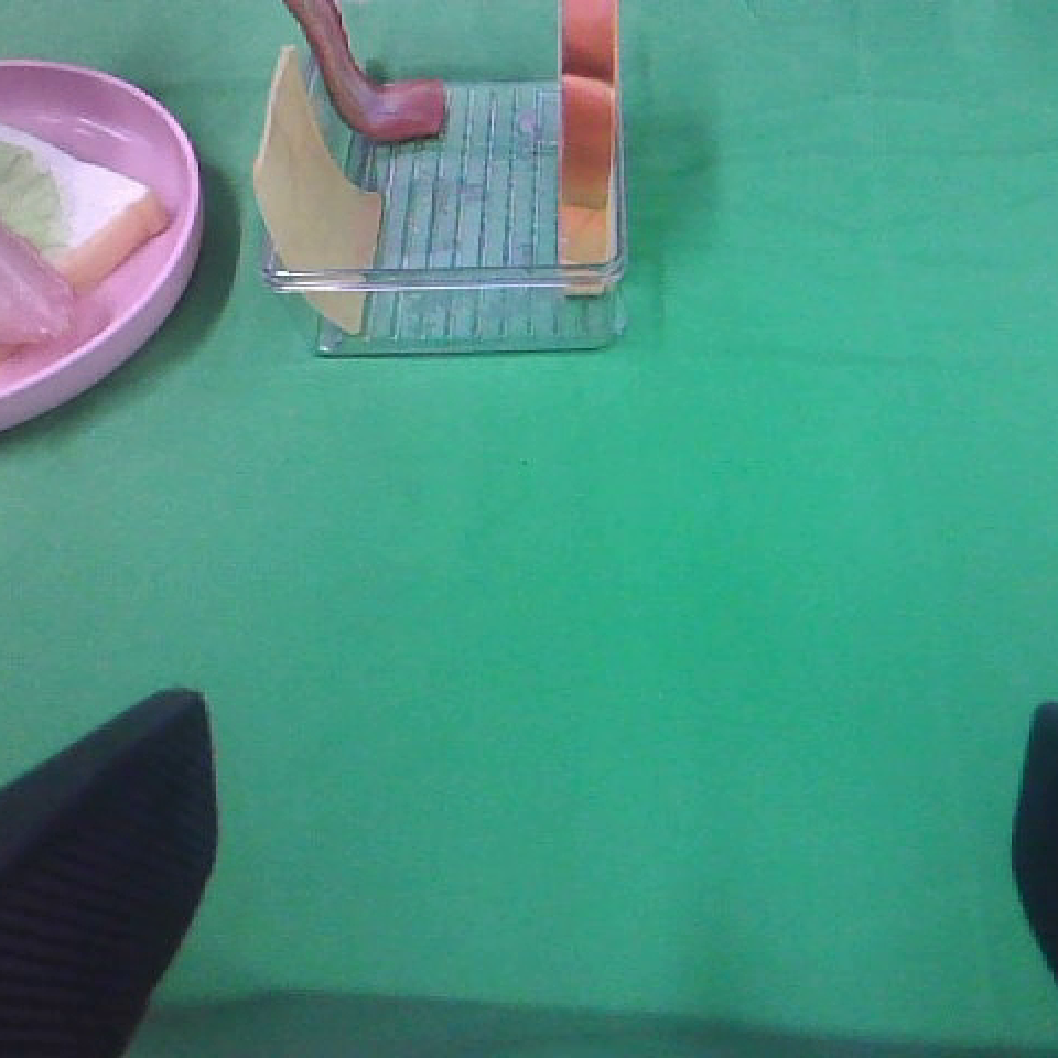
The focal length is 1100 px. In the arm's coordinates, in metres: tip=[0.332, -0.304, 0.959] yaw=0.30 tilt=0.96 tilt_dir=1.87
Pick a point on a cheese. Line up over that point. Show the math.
Cheese: pixel (311, 199)
Where the gripper would land: (605, 1055)
Gap right in the image: about -0.112 m
Gap up in the image: about 0.289 m
Image right, in the arm's axes = (cos(yaw), sin(yaw)) = (cos(0.30), sin(0.30)) = (0.955, 0.296)
Image up, in the arm's axes = (-sin(yaw), cos(yaw)) = (-0.296, 0.955)
Move = gap right * image right + gap up * image up = -0.112 * (0.955, 0.296) + 0.289 * (-0.296, 0.955) = (-0.193, 0.243) m
New position = tip + move = (0.332, -0.304) + (-0.193, 0.243) = (0.139, -0.061) m
Length of the move = sqrt((-0.193)^2 + 0.243^2) = 0.310 m
Lined up to begin with (within 0.02 m)? 0.310 >= 0.02, so no
